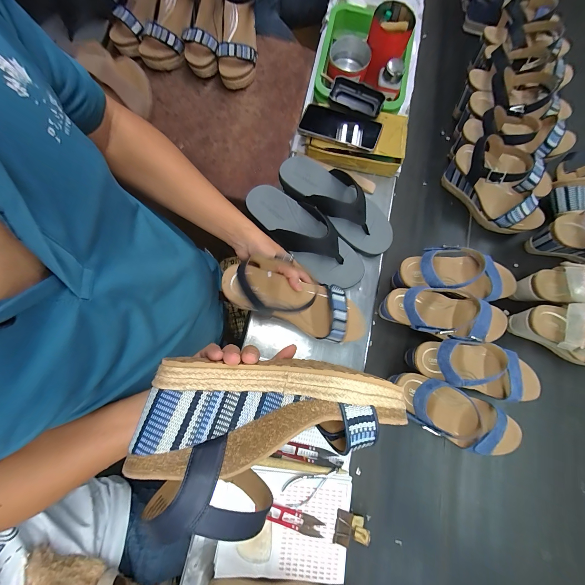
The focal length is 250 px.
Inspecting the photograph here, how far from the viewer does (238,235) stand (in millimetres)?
375

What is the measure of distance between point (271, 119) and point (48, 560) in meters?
0.955

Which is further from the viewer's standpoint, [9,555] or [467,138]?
[467,138]

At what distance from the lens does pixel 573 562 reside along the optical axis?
1.434 feet

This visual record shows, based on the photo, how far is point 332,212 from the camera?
48.4 centimetres

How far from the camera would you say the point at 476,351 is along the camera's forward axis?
0.478m

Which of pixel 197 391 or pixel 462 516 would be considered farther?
pixel 462 516

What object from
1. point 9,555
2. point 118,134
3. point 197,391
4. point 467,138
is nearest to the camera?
point 197,391

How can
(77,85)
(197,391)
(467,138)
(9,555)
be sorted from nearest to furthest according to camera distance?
(197,391), (77,85), (9,555), (467,138)

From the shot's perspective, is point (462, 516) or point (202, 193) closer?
point (202, 193)

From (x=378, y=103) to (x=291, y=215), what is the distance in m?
0.299

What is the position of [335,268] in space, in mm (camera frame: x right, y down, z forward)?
(86, -47, 502)

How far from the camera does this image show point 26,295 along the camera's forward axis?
15.7 cm

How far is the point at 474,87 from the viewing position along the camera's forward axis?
56.0 cm

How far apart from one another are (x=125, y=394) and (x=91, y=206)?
205 mm

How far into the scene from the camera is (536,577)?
17.57 inches

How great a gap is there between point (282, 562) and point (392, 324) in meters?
0.455

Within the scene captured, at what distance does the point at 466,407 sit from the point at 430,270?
26.6 cm

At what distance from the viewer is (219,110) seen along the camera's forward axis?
0.658 m

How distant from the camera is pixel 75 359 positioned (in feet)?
0.648

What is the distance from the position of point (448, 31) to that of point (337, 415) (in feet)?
3.556

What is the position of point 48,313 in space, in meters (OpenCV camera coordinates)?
(-0.166, 0.014, 0.172)

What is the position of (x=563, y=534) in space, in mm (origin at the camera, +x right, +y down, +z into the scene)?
(483, 432, 451)
